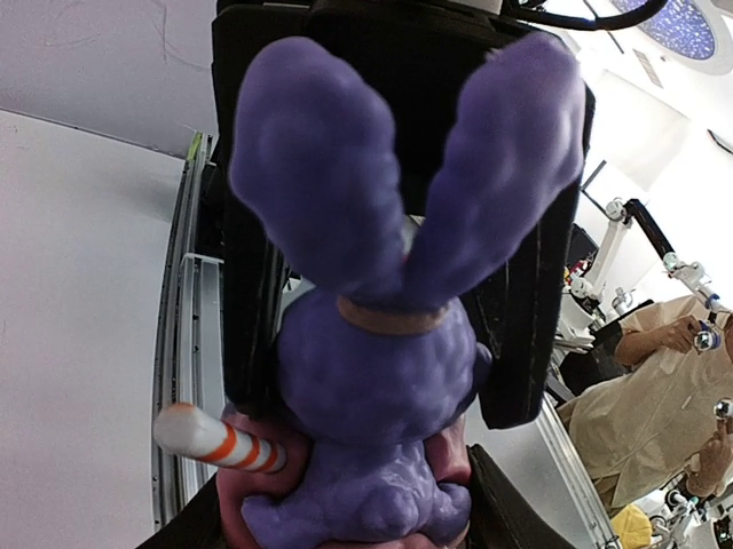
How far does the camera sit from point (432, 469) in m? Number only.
0.067

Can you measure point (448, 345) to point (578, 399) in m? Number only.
0.958

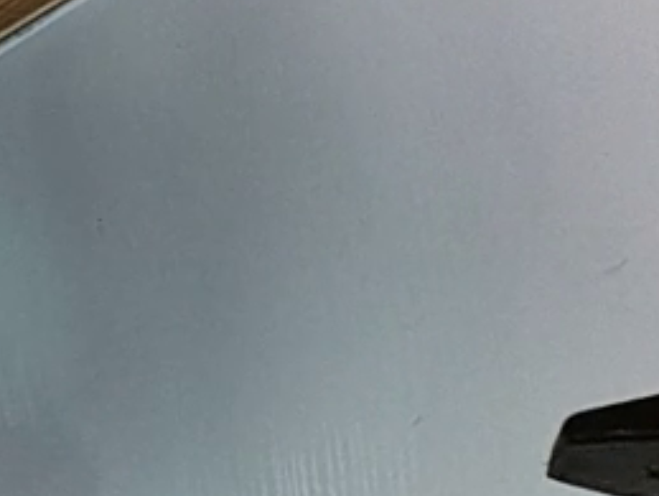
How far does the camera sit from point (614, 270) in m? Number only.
0.361

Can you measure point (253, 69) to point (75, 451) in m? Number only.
0.132

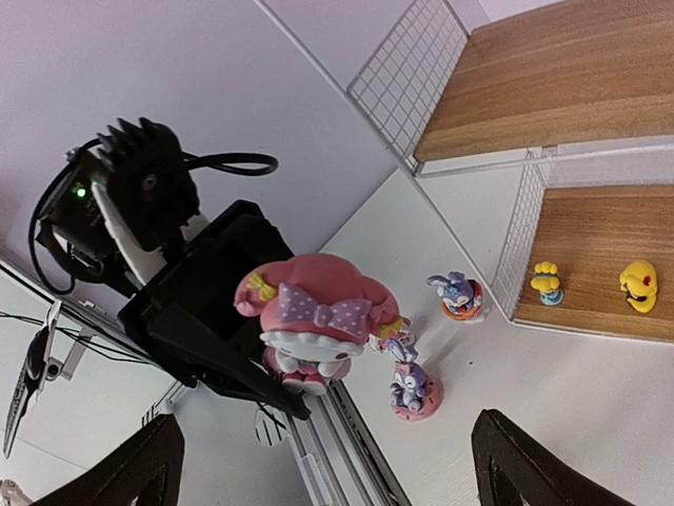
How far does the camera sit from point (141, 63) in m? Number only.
0.479

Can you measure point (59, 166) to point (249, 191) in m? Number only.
0.356

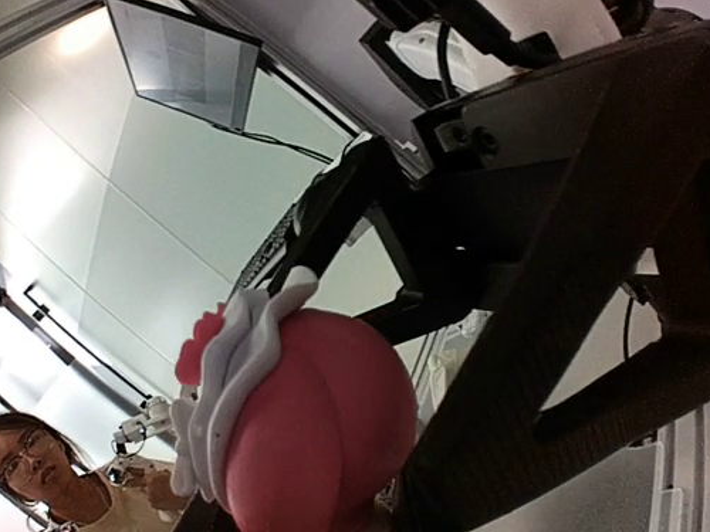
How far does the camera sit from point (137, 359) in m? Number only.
2.927

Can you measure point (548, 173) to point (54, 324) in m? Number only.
4.024

